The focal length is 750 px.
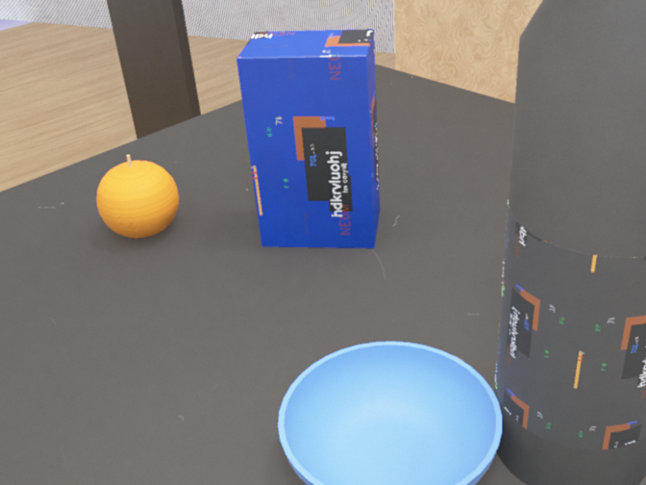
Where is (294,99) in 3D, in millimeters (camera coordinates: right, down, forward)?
(-21, -105, 552)

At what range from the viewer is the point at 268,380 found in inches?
19.32

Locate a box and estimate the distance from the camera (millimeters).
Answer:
(312, 137), 566 millimeters

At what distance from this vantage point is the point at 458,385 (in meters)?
0.440

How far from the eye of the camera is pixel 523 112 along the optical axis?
31.5 centimetres

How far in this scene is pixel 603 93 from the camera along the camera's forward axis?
0.278m

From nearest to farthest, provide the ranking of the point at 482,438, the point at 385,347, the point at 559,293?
the point at 559,293, the point at 482,438, the point at 385,347

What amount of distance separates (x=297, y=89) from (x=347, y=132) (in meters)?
0.049

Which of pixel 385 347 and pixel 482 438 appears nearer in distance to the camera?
pixel 482 438

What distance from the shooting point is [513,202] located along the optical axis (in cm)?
34.2

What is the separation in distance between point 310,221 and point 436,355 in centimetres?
19.7

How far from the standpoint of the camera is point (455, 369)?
0.441m

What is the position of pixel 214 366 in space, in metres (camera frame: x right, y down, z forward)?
(-0.073, 0.083, 0.507)

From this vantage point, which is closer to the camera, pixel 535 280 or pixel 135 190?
pixel 535 280

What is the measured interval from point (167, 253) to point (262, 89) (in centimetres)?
16.7

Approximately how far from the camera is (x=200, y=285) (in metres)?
0.588

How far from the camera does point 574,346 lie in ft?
1.124

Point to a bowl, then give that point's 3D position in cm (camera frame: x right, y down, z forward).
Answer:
(390, 419), at (4.0, 10.5, 44.9)

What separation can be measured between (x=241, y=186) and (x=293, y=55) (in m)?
0.210
